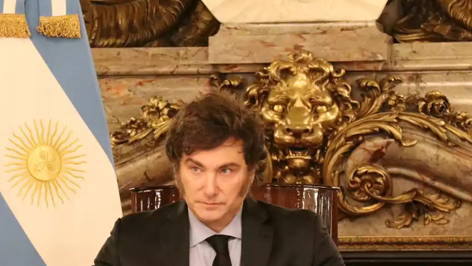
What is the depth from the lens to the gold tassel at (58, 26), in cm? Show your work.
Edges: (36, 27), (80, 27)
Actual span across the line of sight ~ 16.4 cm
Span in the image = 80 - 36 = 44 px
Focal length ~ 1770 px
Distance = focal length * actual span / span in the image = 1770 * 16.4 / 44 = 659.7 cm
